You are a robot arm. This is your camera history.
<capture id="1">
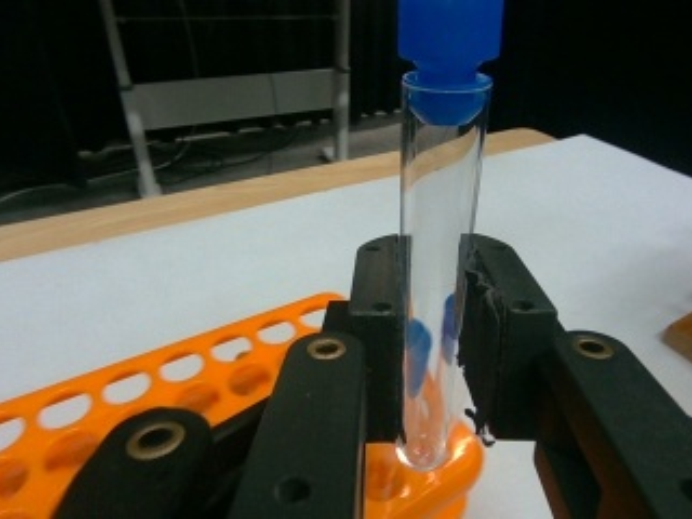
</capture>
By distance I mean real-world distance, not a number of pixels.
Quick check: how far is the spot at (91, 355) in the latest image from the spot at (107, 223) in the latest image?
18.9 cm
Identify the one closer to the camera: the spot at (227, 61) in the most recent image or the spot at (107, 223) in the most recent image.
The spot at (107, 223) in the most recent image
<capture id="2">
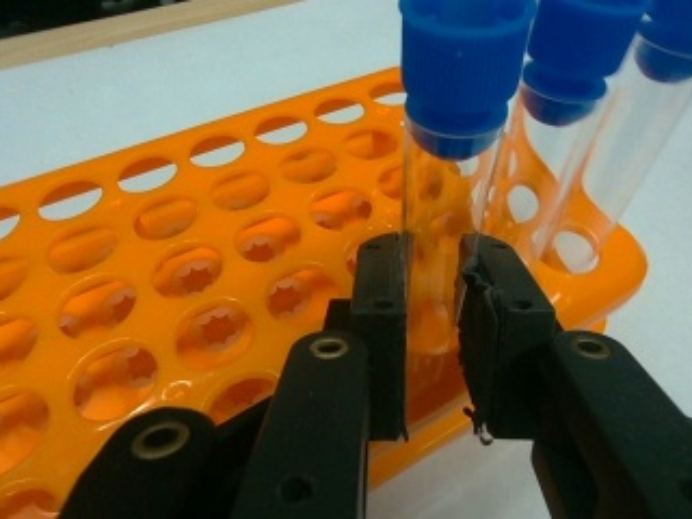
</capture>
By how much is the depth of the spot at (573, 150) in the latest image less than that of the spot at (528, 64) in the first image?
121.1 cm
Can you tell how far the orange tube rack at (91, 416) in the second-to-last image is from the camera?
19.2 cm
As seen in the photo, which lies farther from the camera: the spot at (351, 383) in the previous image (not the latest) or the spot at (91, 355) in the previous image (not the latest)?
The spot at (91, 355) in the previous image (not the latest)
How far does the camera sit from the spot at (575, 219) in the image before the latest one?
43.0 cm
